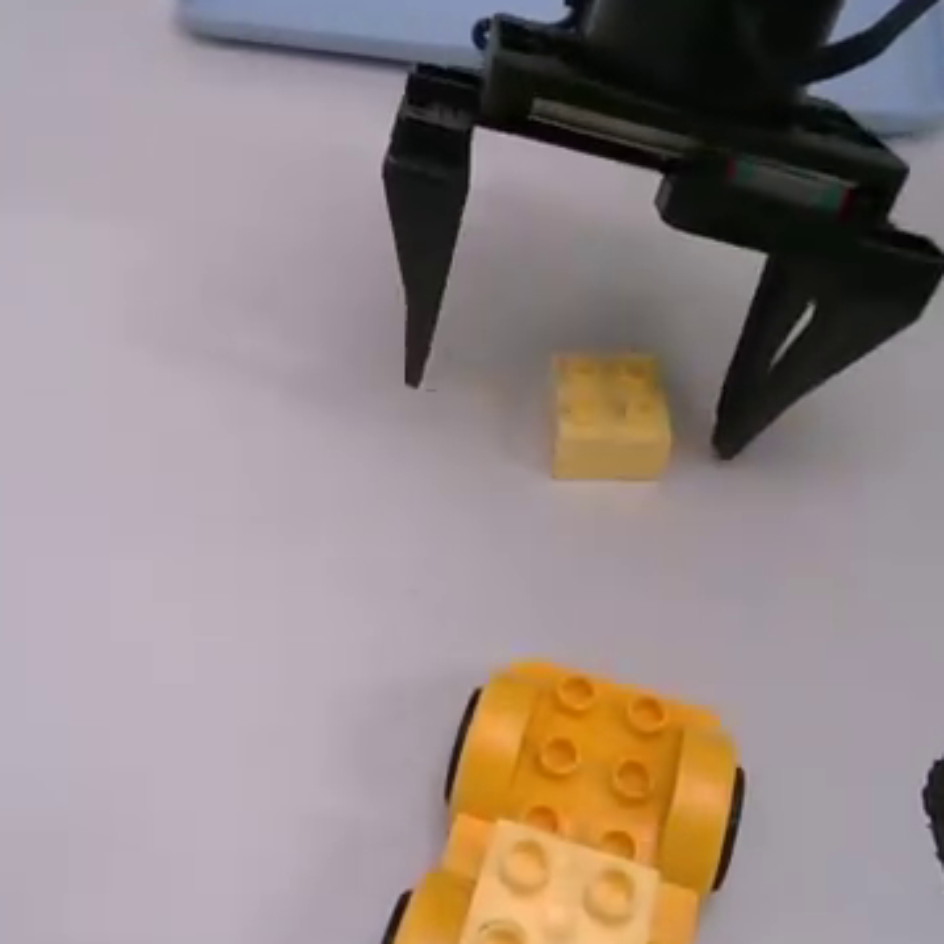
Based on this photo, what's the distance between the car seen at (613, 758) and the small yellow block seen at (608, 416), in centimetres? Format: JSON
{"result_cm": 10.7}
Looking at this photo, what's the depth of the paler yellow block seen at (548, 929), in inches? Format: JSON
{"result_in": 7.1}
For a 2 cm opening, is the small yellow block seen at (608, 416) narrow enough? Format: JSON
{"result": false}
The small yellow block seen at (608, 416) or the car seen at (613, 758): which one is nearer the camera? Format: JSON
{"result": "car"}
